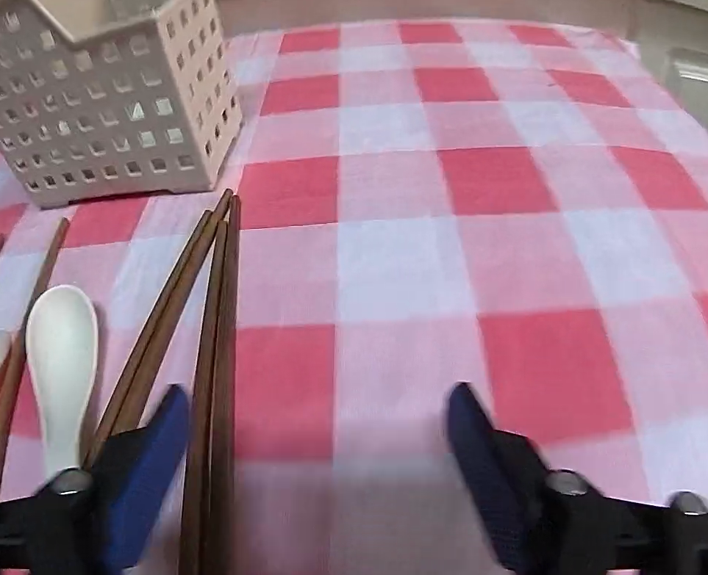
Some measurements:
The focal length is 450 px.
What's the distance to the surface at x=693, y=150 from the camera position, in mm? Leave out the unit. 244
Now find how far the surface at x=184, y=275 is from the surface at x=231, y=370. Measure in mm. Leave out the unit. 57
how far the surface at x=693, y=150 from the surface at x=390, y=215
Measure in mm. Leave out the unit. 234
Which one's further back, the surface at x=231, y=370 or the surface at x=481, y=430? surface at x=231, y=370
Is the surface at x=415, y=430 farther from the camera than the surface at x=390, y=215? Return a boolean. false
